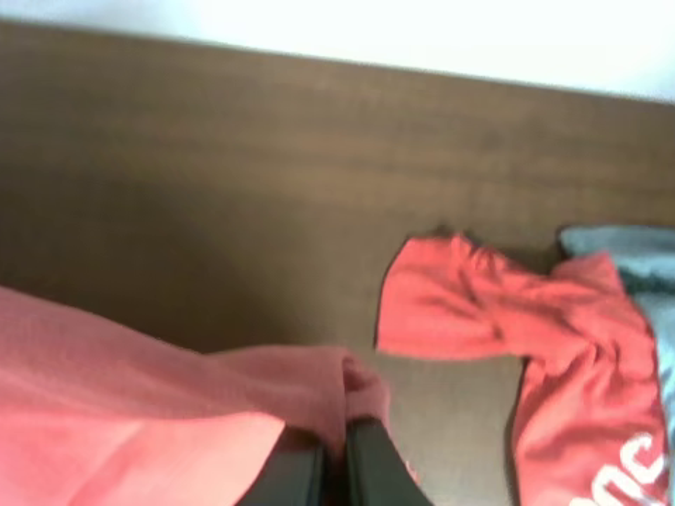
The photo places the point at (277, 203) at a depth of 0.423m.
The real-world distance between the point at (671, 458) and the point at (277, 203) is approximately 0.375m.
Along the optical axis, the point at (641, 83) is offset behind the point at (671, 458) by 0.105m.
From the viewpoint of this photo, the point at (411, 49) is 0.435m away.
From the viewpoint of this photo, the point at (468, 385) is 0.397m away.
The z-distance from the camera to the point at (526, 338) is 0.379m.
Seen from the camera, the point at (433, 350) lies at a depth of 0.397m.
